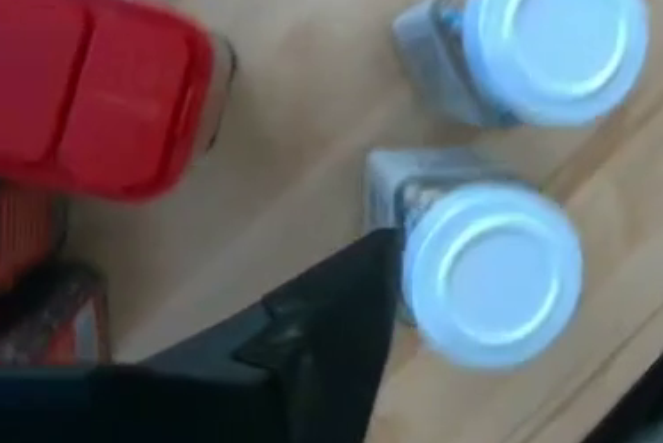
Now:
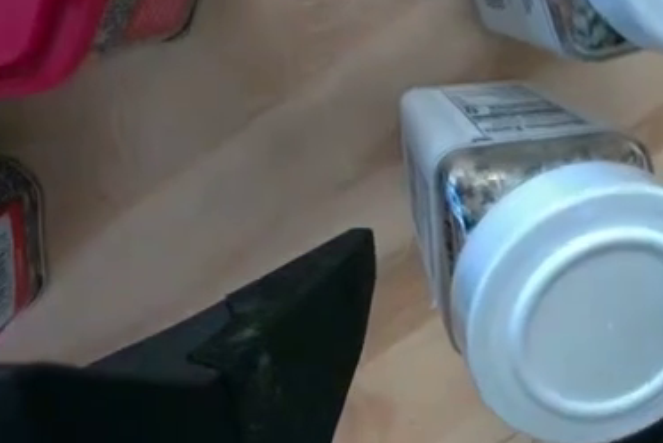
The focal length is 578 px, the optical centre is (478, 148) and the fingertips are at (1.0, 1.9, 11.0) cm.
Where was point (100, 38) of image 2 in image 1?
[189, 160]
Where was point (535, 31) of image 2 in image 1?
[466, 112]
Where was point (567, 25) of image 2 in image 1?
[483, 108]
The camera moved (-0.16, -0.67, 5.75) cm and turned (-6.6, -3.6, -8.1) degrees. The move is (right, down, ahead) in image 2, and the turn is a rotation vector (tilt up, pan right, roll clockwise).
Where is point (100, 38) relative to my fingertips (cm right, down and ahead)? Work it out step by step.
Same point in image 1: (189, 160)
Lens distortion: small
Without the rotation = (189, 160) rotated by (6.6, 3.6, 8.1) degrees = (237, 56)
Parallax in x = 237 - 100 = 137 px
Pixels from centre = 237 - 478 = -241 px
Depth = (focal length * move right - pixels from centre * move ahead) / parallax = (578 * (-0.16) - (-241) * 5.75) / 137 = (-92.48 - (-1385.75)) / 137 = 1293.27 / 137 = 9.4 cm
Right of the camera = (x - centre x) * depth / focal length = (100 - 478) * 9.4 / 578 = -6.1 cm
Down from the camera = (y - centre y) * depth / focal length = (38 - 148) * 9.4 / 578 = -1.8 cm
Offset = (right, down, depth) - fingertips = (-6.1, -1.8, 9.4) - (1.0, 1.9, 11.0) = (-7.1, -3.7, -1.6) cm
Would closing now pinch that exact spot? no
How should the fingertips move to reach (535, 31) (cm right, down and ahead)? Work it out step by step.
Same point in image 1: (466, 112)
Lens distortion: small
Without the rotation = (466, 112) rotated by (6.6, 3.6, 8.1) degrees = (512, 46)
Parallax in x = 512 - 535 = -23 px
Pixels from centre = 512 - 478 = 34 px
Depth = (focal length * move right - pixels from centre * move ahead) / parallax = (578 * (-0.16) - 34 * 5.75) / (-23) = (-92.48 - 195.5) / (-23) = -287.98 / (-23) = 12.5 cm
Right of the camera = (x - centre x) * depth / focal length = (535 - 478) * 12.5 / 578 = 1.2 cm
Down from the camera = (y - centre y) * depth / focal length = (31 - 148) * 12.5 / 578 = -2.5 cm
Offset = (right, down, depth) - fingertips = (1.2, -2.5, 12.5) - (1.0, 1.9, 11.0) = (0.2, -4.4, 1.5) cm
Would closing now pinch that exact spot? no
